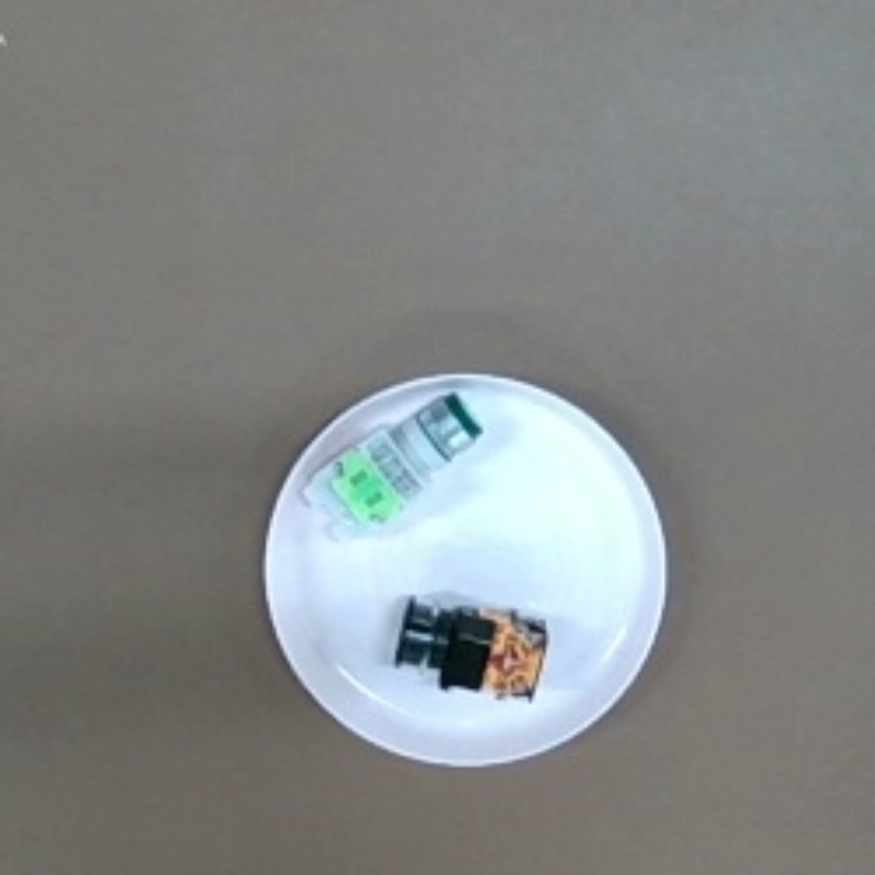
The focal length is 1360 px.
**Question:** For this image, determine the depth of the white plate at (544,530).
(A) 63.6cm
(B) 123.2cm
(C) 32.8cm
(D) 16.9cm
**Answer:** (A)

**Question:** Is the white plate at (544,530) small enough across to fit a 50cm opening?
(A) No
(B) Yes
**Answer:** (B)

